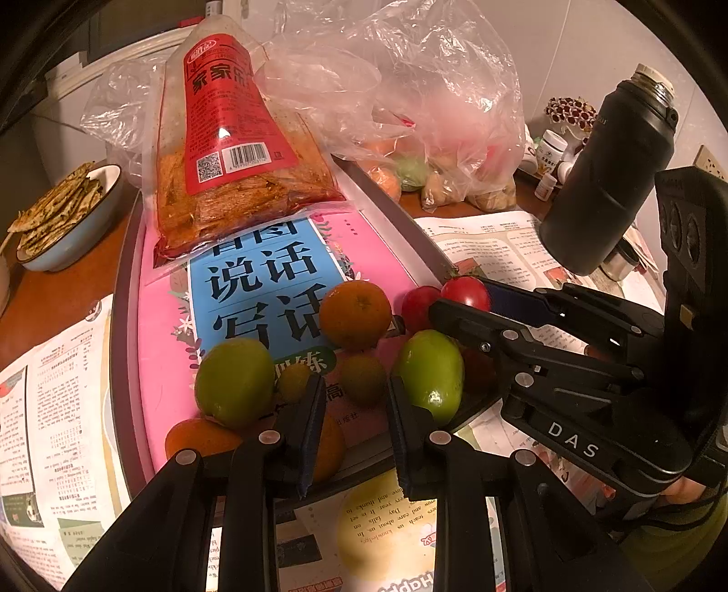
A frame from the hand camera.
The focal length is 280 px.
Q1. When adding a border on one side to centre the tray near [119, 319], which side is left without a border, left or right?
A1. right

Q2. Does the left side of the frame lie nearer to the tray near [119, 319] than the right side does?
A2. yes

